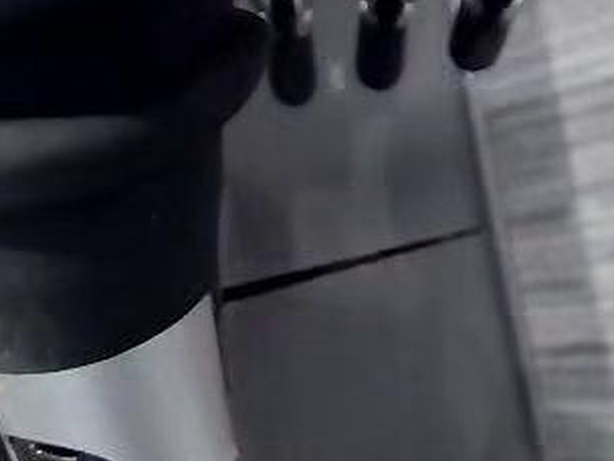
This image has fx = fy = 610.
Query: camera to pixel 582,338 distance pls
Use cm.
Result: The depth is 62.3 cm.
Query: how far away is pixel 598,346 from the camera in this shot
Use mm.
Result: 614 mm or so.
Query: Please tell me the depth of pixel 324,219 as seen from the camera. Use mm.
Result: I'd say 283 mm.
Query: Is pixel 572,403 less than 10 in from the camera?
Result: Nope
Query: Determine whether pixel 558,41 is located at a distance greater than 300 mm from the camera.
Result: Yep
